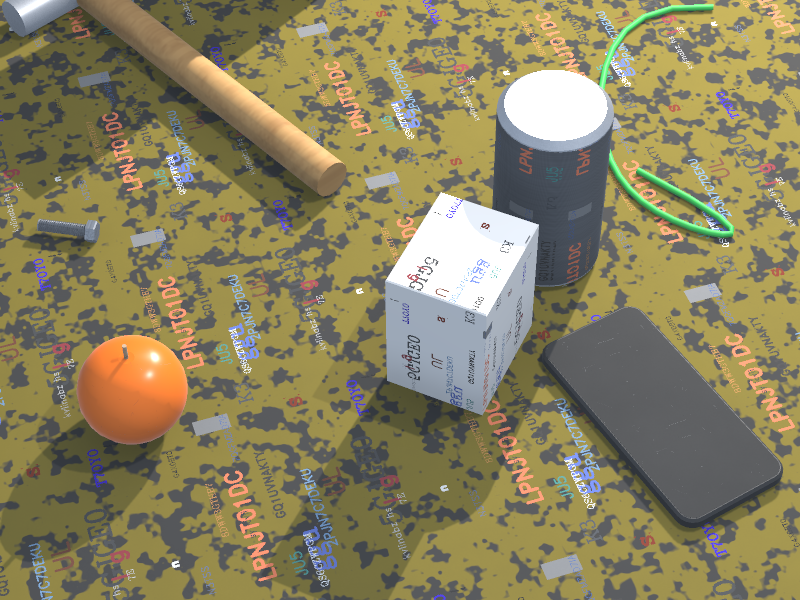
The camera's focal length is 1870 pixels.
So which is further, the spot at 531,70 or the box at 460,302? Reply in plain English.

The spot at 531,70 is further away.

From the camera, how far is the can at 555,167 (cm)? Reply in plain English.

104.1 centimetres or so.

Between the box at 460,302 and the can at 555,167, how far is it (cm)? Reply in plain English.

approx 10.2 centimetres

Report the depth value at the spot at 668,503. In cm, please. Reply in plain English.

Roughly 101.1 centimetres.

